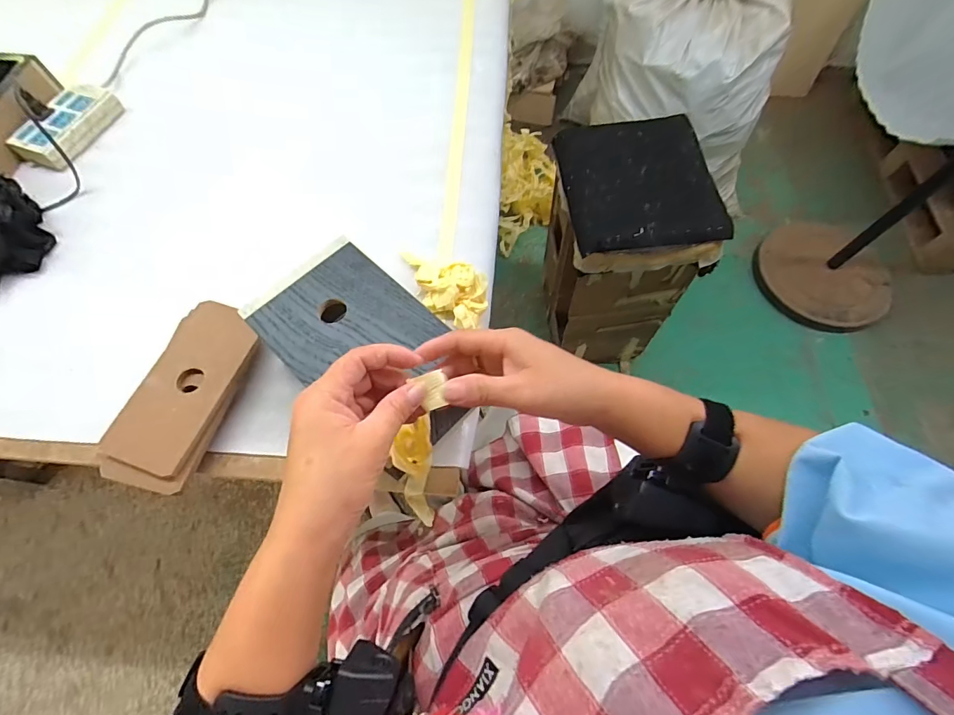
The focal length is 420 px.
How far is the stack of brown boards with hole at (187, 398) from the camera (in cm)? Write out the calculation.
Edge pixels: (237, 310), (119, 483)
Physical size ≈ 23.2 cm
Size in the image = sqrt((237 - 119)^2 + (483 - 310)^2) = 209 px
Distance = focal length * physical size / size in the image = 420 * 23.2 / 209 = 46.6 cm
